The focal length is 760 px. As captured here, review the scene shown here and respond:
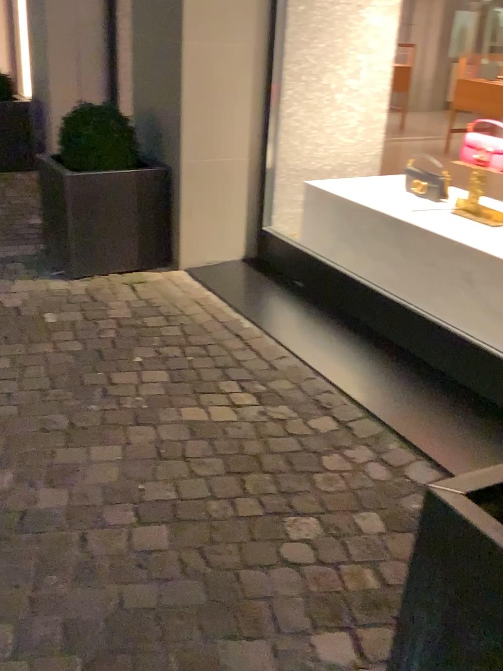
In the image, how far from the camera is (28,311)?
3.35 m

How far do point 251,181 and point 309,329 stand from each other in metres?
1.08

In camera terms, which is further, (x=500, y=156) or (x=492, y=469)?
(x=500, y=156)

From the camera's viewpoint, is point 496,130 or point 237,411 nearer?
point 237,411

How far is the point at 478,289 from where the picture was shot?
116 inches

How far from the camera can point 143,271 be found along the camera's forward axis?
395 cm

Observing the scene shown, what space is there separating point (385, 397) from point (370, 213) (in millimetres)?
1051

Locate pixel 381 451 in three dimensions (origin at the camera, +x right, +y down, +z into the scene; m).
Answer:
(0.42, 0.37, 2.43)

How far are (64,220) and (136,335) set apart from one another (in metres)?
0.84

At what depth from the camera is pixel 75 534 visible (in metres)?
1.94

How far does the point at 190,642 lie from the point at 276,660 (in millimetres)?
190

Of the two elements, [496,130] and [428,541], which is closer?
[428,541]

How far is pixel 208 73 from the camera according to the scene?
3.68 m

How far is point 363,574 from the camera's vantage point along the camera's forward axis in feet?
6.25

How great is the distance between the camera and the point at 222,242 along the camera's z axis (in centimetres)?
404

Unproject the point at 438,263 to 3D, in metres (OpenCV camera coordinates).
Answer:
(0.77, -0.29, 3.12)

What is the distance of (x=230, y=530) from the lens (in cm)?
202

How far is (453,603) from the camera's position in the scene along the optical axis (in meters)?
1.34

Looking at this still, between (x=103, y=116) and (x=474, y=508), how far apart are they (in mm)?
3093

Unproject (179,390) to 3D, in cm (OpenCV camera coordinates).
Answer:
(-26, 20, 274)

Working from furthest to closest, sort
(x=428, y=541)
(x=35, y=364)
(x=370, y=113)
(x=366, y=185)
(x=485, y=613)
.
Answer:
1. (x=370, y=113)
2. (x=366, y=185)
3. (x=35, y=364)
4. (x=428, y=541)
5. (x=485, y=613)

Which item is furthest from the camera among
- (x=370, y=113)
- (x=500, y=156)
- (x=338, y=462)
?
(x=370, y=113)

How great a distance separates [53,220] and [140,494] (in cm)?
198
